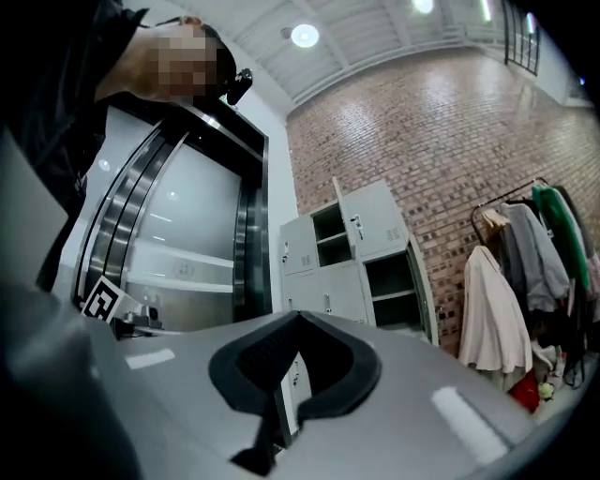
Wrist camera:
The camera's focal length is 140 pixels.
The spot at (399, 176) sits 118.6 cm from the camera.
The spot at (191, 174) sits 96.5 cm from the camera.
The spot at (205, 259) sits 88.3 cm from the camera.
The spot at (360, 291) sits 73.3 cm from the camera.
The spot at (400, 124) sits 130.7 cm from the camera.
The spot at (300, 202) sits 186.8 cm from the camera.
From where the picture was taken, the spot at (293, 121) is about 305.0 cm away.
